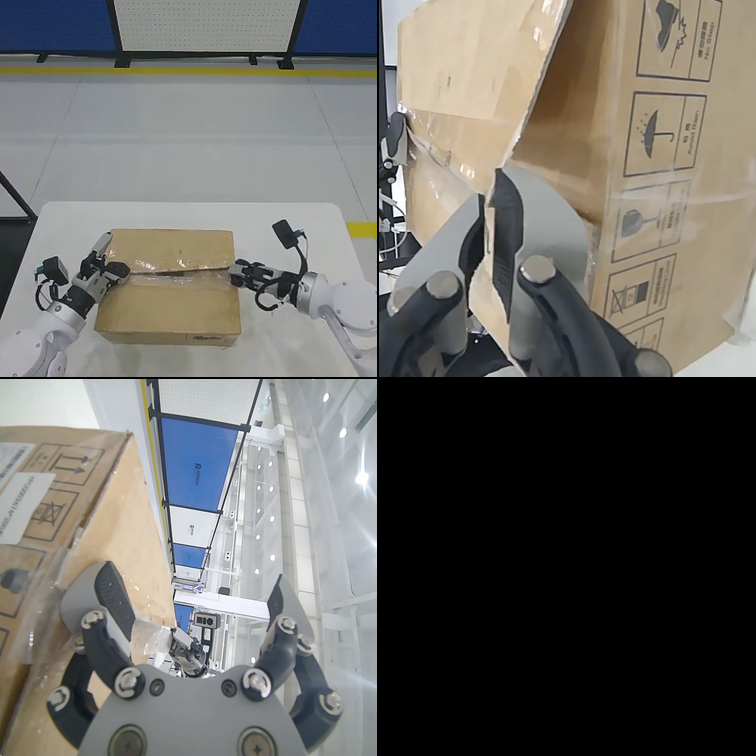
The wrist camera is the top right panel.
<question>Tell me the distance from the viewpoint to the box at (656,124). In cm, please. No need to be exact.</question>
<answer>14</answer>
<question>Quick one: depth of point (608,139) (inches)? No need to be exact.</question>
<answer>5</answer>
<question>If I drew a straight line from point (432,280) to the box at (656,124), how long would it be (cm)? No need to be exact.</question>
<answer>11</answer>
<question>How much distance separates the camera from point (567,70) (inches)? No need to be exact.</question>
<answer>5</answer>
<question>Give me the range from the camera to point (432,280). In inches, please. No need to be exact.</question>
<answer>3</answer>
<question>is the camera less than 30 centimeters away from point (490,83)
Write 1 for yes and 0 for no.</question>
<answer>1</answer>
